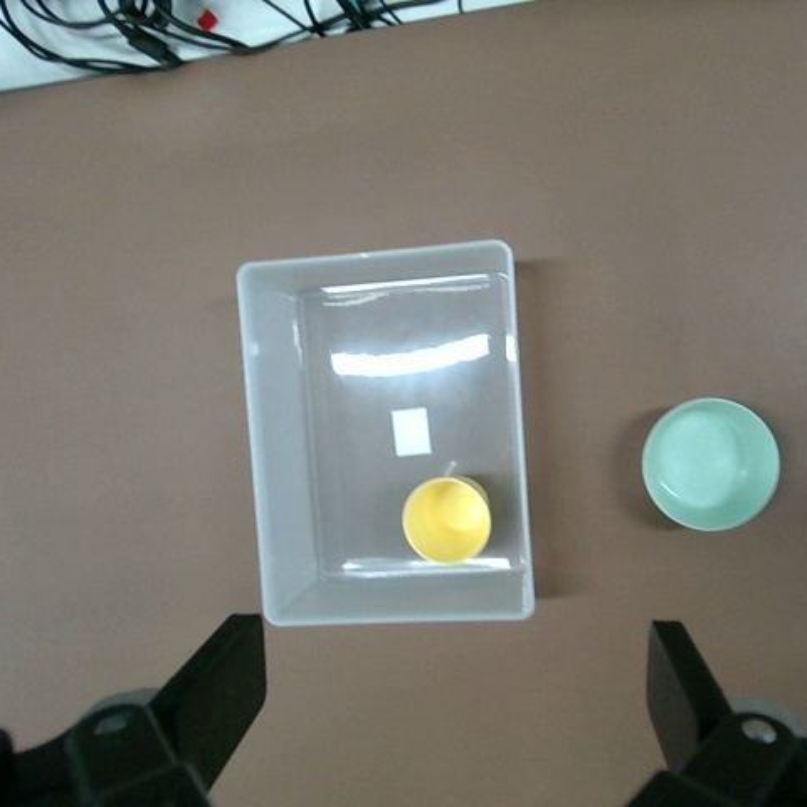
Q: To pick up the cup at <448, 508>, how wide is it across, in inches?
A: I'd estimate 3.3 inches.
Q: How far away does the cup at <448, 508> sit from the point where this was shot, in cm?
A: Close to 61.9 centimeters.
